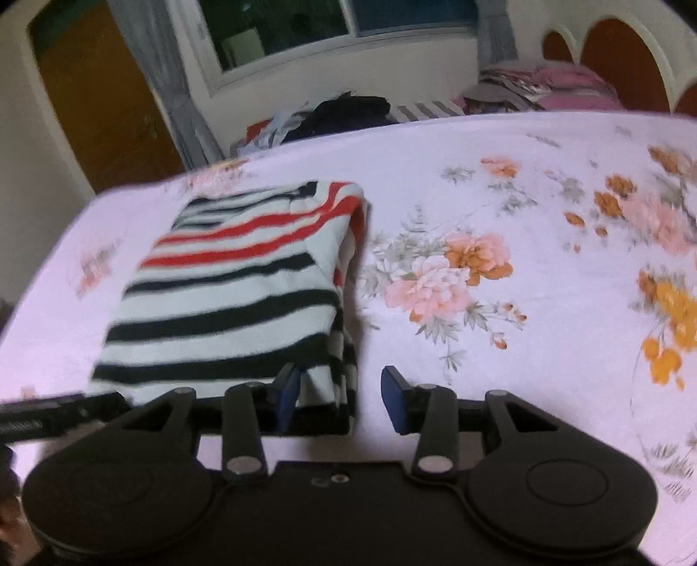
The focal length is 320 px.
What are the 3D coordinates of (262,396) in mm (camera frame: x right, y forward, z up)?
(-23, 91, -30)

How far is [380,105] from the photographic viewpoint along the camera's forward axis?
123.7 centimetres

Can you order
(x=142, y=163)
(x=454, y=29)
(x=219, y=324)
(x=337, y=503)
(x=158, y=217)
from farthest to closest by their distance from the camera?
(x=142, y=163), (x=454, y=29), (x=158, y=217), (x=219, y=324), (x=337, y=503)

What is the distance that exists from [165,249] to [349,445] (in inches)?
9.79

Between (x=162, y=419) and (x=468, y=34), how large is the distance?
2.13 m

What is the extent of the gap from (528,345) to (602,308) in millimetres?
72

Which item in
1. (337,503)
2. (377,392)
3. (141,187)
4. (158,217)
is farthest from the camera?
(141,187)

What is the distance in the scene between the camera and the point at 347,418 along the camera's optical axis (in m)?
0.16

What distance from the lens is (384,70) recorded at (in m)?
1.49

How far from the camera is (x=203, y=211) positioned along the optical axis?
1.101 ft

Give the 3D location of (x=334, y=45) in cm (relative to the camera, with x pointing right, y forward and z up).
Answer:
(-3.3, 141.8, 139.6)

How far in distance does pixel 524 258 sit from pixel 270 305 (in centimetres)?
19.9

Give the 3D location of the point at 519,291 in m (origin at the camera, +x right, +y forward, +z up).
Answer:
(0.131, 0.213, 0.004)

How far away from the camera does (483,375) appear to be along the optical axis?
178 mm

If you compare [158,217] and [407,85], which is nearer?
[158,217]

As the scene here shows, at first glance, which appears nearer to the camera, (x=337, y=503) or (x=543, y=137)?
(x=337, y=503)

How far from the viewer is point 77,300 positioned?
0.36 m

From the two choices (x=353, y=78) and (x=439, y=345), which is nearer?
(x=439, y=345)

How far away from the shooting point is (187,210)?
0.35 metres

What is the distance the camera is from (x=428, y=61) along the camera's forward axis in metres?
1.44

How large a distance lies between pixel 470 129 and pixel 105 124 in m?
2.24

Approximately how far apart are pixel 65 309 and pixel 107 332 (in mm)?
232

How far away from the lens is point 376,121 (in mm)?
1173
